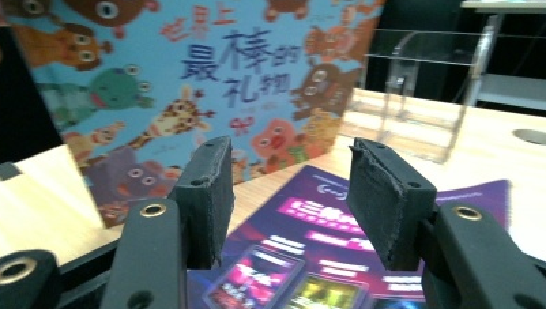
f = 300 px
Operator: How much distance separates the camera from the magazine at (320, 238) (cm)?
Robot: 24.4
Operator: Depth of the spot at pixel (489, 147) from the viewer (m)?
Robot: 0.381
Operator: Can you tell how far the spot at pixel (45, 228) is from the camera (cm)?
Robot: 27.1
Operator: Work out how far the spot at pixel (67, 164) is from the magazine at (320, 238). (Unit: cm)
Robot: 33.5
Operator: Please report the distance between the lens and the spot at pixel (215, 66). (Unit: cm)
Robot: 22.5
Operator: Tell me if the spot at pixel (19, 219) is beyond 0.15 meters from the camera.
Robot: Yes.
